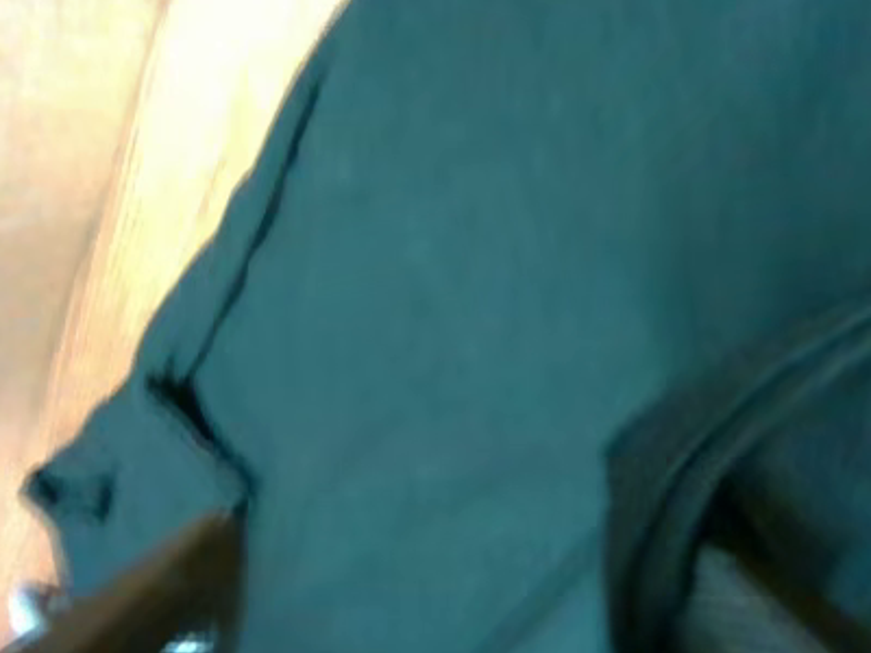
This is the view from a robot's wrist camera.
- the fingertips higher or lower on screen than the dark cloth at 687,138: lower
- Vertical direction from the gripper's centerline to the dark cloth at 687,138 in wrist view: up
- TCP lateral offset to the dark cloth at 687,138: 6 cm to the right
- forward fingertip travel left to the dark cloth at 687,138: 11 cm
